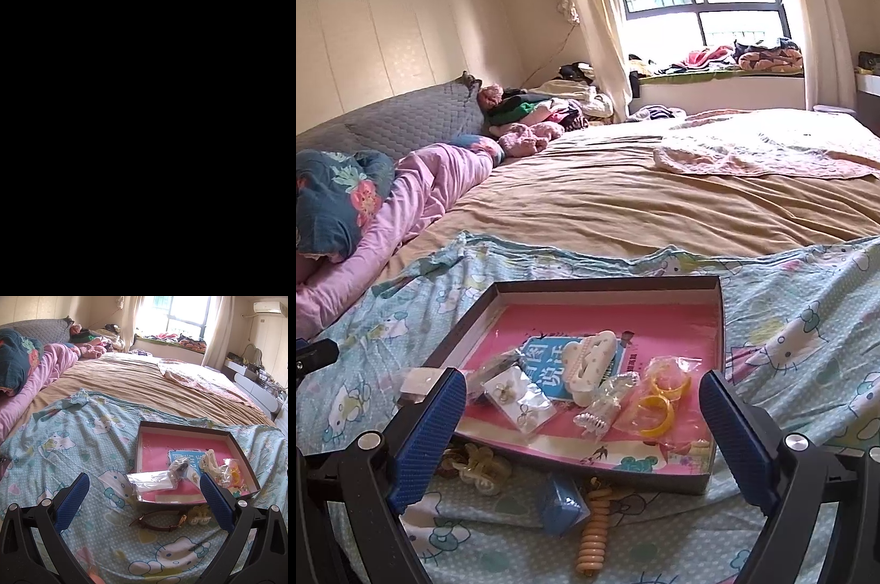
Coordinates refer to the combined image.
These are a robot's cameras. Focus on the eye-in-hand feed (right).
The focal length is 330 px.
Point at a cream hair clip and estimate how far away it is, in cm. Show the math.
Position in the image: (588, 366)
Edge pixels: (562, 352), (605, 372)
Apparent size = sqrt((605 - 562)^2 + (372 - 352)^2) = 47 px
Actual size ≈ 4.5 cm
Distance = focal length * actual size / apparent size = 330 * 4.5 / 47 = 31.6 cm
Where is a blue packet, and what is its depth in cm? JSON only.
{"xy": [564, 505], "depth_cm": 18.0}
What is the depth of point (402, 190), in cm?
84.9
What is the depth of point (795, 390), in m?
0.23
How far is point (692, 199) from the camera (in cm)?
61.1
